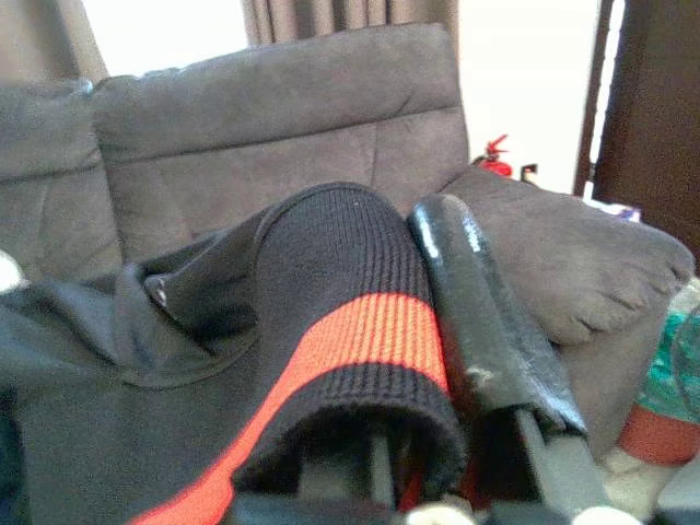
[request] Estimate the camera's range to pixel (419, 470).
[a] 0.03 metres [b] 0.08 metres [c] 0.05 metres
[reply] [b]
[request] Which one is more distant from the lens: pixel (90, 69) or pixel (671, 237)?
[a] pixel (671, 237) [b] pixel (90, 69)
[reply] [b]
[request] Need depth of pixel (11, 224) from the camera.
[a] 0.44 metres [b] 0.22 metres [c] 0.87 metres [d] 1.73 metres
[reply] [c]
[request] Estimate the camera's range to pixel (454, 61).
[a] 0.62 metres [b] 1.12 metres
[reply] [b]
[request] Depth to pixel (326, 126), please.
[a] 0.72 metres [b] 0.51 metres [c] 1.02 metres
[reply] [c]
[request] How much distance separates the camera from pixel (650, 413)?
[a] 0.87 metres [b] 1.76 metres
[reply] [a]
